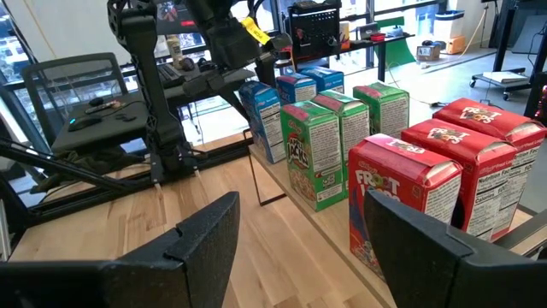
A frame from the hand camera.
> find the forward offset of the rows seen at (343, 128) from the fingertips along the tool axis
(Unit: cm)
21.2 cm.
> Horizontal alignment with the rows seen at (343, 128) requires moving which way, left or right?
Right.
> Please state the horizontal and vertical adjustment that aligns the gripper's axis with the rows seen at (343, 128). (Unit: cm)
6.2 cm right / 2.8 cm down.
